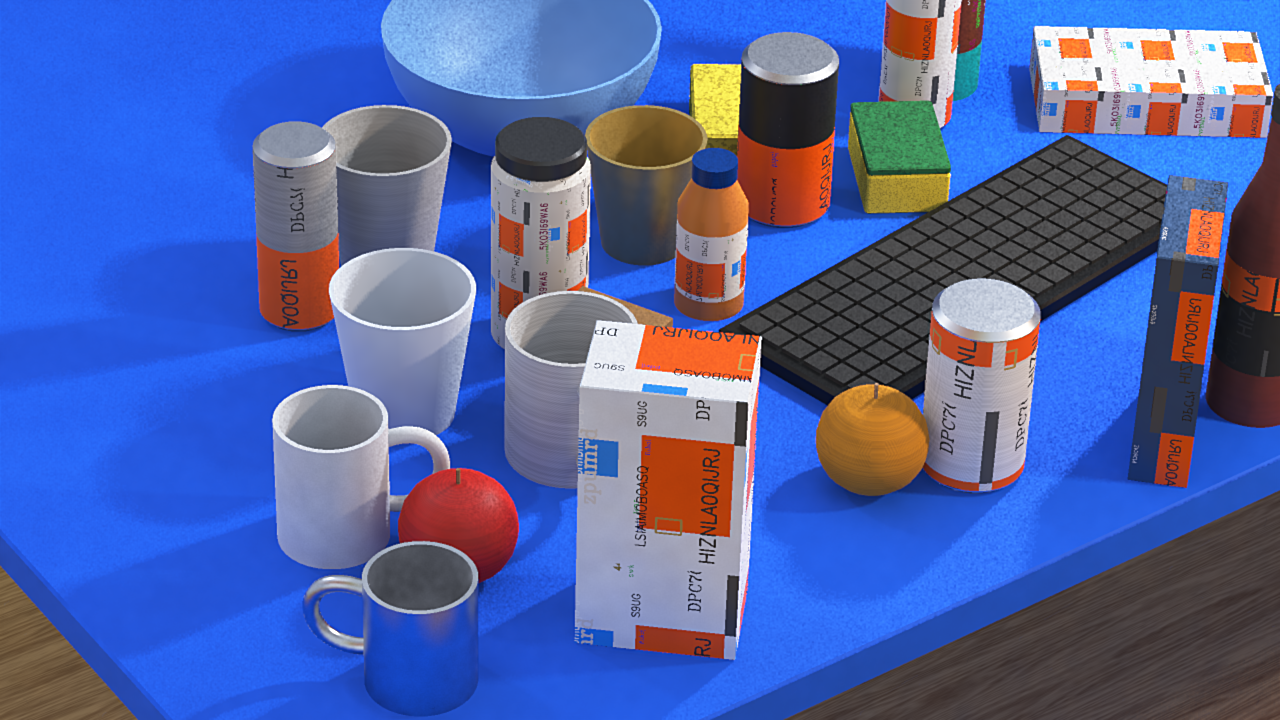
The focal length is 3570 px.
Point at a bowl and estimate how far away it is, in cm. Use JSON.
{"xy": [519, 60], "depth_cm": 260.3}
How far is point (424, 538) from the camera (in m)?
2.092
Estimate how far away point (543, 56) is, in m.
2.604
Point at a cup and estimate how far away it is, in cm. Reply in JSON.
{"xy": [388, 178], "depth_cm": 232.5}
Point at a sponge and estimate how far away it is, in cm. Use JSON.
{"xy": [898, 156], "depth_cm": 246.8}
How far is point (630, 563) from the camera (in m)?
2.049
